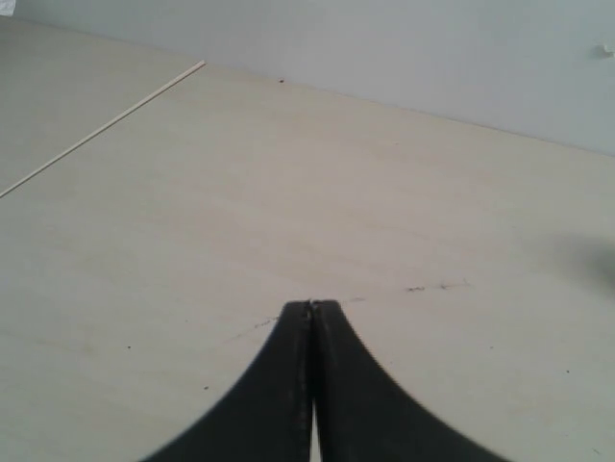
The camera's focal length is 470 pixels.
camera range to the spot at pixel 352,275	38.3 cm
3D dist the spot at pixel 352,275 to the spot at pixel 54,149	32.7 cm
distance from camera to the spot at pixel 197,288	35.2 cm
camera depth of the spot at pixel 316,352	9.5 cm
straight-line distance the spot at pixel 88,351 to the spot at pixel 370,189	30.1 cm
range offset the spot at pixel 88,351 behind the spot at pixel 325,326	20.0 cm
